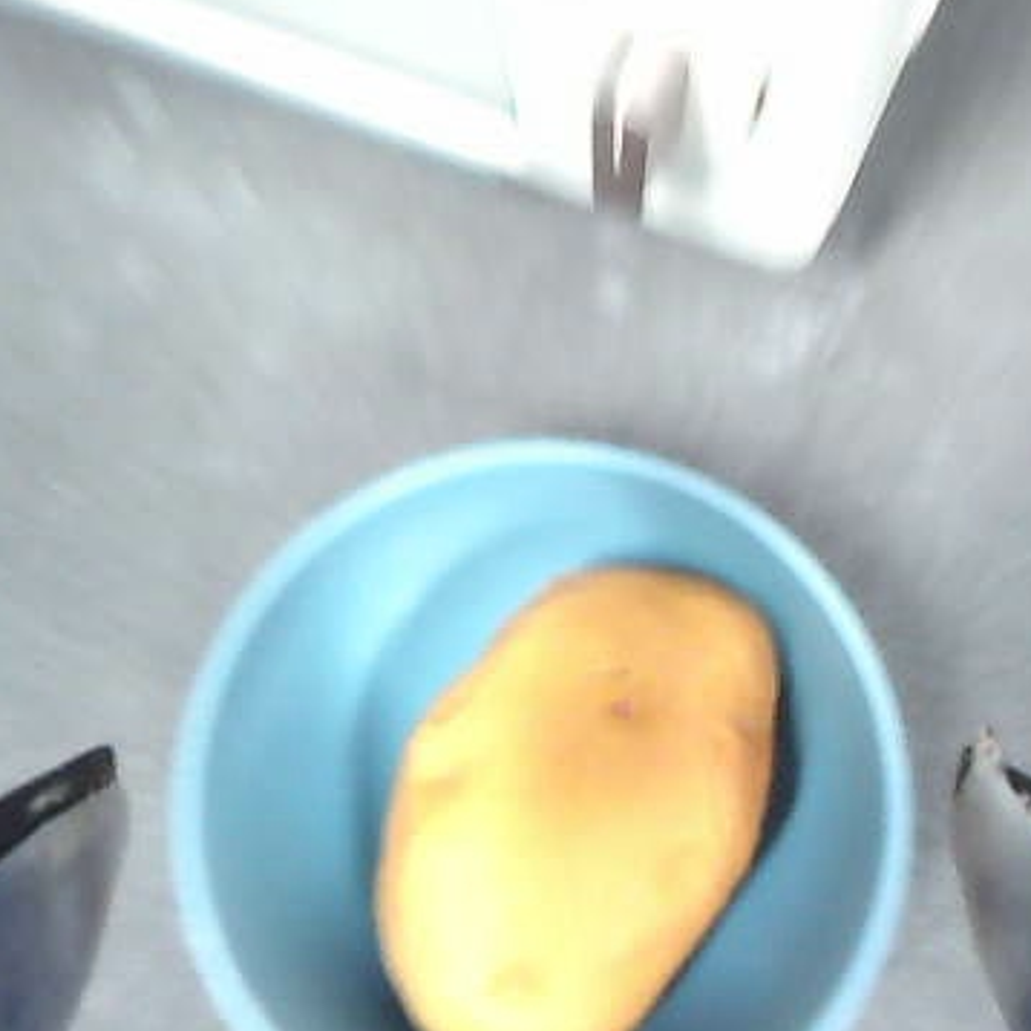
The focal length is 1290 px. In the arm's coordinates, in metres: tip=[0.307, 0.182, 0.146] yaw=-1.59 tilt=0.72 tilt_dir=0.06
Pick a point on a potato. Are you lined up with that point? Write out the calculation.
Potato: at (580, 796)
Spot straight below the gripper: (567, 862)
Error right in the picture: about 0.003 m
Error up in the picture: about 0.010 m
Picture right, in the arm's axes = (cos(yaw), sin(yaw)) = (cos(-1.59), sin(-1.59)) = (-0.019, -1.000)
Picture up, in the arm's axes = (-sin(yaw), cos(yaw)) = (1.000, -0.019)
Move = error right * picture right + error up * picture up = 0.003 * (-0.019, -1.000) + 0.010 * (1.000, -0.019) = (0.010, -0.003) m
Target = tip + move = (0.307, 0.182) + (0.010, -0.003) = (0.317, 0.179) m
Length of the move = sqrt(0.010^2 + (-0.003)^2) = 0.010 m
Lined up (within 0.02 m)? 0.010 < 0.02, so yes
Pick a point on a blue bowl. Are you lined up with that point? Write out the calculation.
Blue bowl: at (393, 591)
Spot straight below the gripper: (567, 862)
Error right in the picture: about -0.035 m
Error up in the picture: about 0.052 m
Picture right, in the arm's axes = (cos(yaw), sin(yaw)) = (cos(-1.59), sin(-1.59)) = (-0.019, -1.000)
Picture up, in the arm's axes = (-sin(yaw), cos(yaw)) = (1.000, -0.019)
Move = error right * picture right + error up * picture up = -0.035 * (-0.019, -1.000) + 0.052 * (1.000, -0.019) = (0.053, 0.034) m
Target = tip + move = (0.307, 0.182) + (0.053, 0.034) = (0.360, 0.216) m
Length of the move = sqrt(0.053^2 + 0.034^2) = 0.063 m
Lined up (within 0.02 m)? 0.063 >= 0.02, so no
